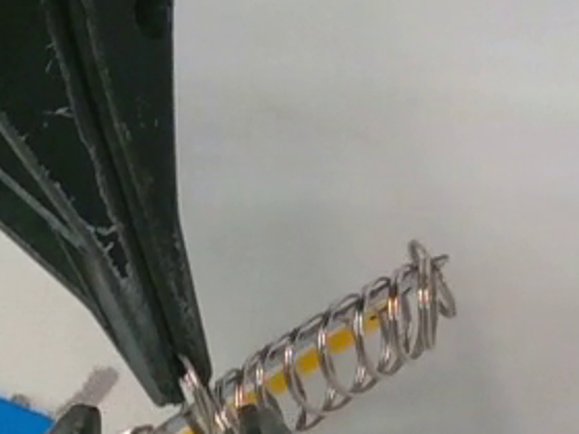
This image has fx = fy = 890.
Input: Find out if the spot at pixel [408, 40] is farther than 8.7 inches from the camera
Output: yes
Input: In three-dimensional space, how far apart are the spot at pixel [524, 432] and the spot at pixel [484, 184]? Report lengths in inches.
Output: It's about 4.8 inches.
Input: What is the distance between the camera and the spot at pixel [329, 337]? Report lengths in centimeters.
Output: The spot at pixel [329, 337] sits about 19.6 centimeters away.
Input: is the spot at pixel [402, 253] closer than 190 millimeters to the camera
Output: no
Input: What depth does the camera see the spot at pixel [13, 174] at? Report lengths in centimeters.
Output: Around 18.1 centimeters.
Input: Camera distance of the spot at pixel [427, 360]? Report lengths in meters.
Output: Roughly 0.356 meters.
